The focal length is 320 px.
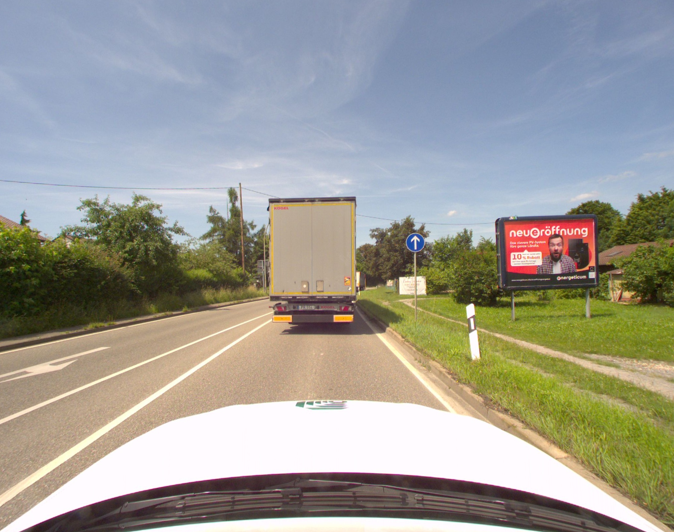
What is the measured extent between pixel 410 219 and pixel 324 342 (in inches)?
1266

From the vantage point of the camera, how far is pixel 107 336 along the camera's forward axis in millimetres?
8935

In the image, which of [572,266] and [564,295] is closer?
[572,266]

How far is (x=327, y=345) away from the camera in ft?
23.9

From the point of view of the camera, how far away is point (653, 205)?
41591mm

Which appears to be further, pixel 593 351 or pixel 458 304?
pixel 458 304

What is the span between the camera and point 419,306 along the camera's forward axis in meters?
21.0

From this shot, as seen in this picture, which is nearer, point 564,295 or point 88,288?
point 88,288

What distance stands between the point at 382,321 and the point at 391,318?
1.16 feet

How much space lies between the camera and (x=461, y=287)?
756 inches

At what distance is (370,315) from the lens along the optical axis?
13.2m

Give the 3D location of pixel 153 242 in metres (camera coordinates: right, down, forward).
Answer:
(-9.42, -1.17, 15.58)

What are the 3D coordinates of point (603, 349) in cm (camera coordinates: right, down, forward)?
(658, 208, 822)

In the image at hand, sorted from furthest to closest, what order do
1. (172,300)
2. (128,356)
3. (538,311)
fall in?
(172,300)
(538,311)
(128,356)

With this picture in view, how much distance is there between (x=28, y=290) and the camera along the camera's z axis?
922cm

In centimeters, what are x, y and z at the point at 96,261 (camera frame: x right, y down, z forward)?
(-984, -16, 1224)

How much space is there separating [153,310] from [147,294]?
5.18 feet

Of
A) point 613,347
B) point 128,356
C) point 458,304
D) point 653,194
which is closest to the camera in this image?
point 128,356

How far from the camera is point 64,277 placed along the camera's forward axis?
10.5 m

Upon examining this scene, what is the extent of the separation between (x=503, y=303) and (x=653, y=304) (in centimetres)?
688

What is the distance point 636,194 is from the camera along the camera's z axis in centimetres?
4289

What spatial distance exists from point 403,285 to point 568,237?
2012cm

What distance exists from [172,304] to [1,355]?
10765 millimetres
